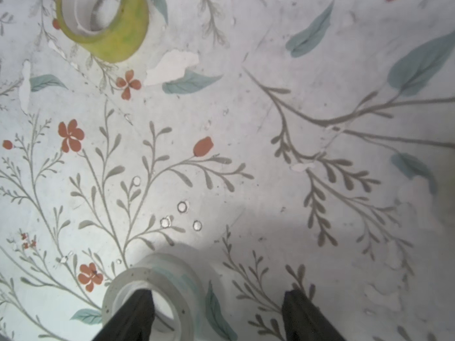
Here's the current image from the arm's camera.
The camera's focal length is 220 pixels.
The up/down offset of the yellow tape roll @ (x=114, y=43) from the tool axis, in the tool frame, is 9.6 centimeters up.
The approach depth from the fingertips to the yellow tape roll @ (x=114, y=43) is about 6.5 centimeters.
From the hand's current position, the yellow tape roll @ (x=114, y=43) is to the left.
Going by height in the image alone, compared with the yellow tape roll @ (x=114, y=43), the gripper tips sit lower.
